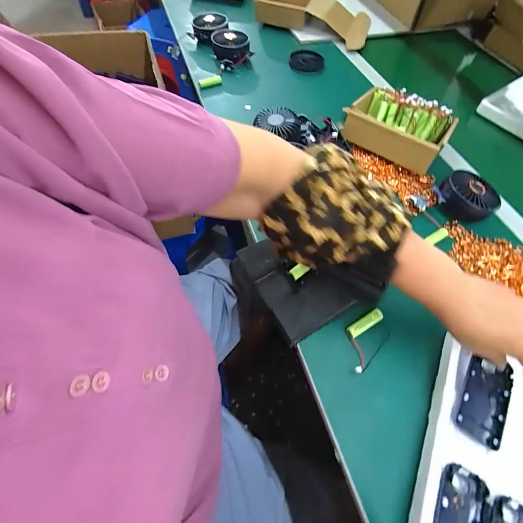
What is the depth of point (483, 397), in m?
0.310
